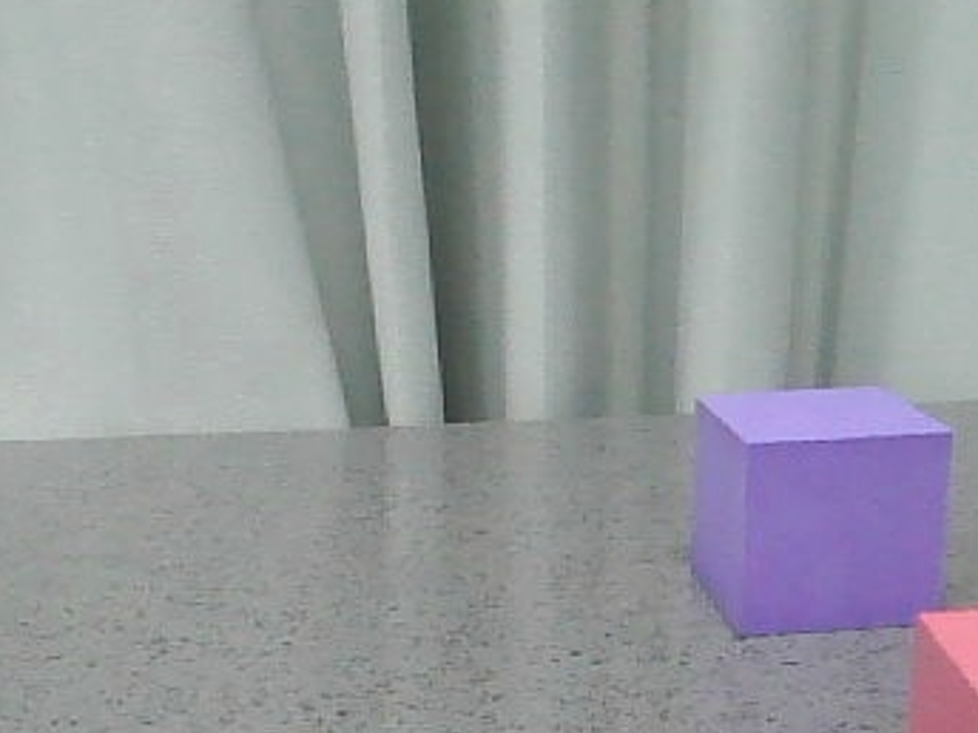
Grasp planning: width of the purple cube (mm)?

79

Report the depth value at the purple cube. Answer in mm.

397

